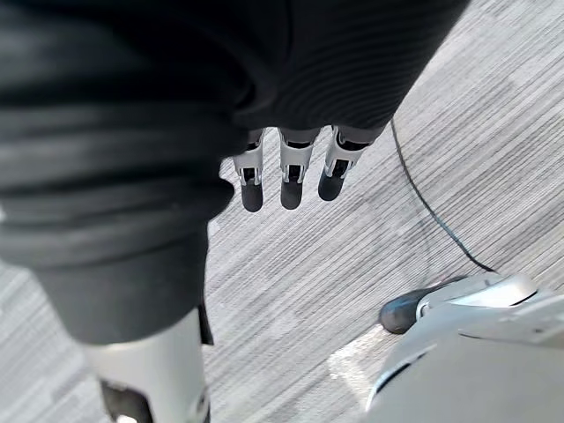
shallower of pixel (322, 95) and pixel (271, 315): pixel (322, 95)
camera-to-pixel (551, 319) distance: 17.8 cm
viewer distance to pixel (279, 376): 56.7 cm
